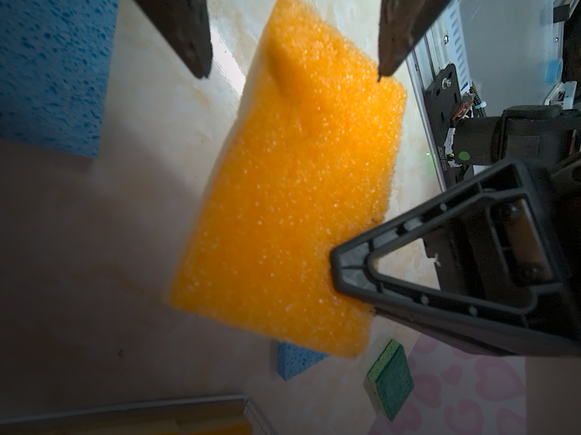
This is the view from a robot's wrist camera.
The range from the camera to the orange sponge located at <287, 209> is 0.098 m.
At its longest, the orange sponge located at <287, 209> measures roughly 0.111 m.
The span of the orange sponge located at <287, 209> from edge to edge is 0.065 m.
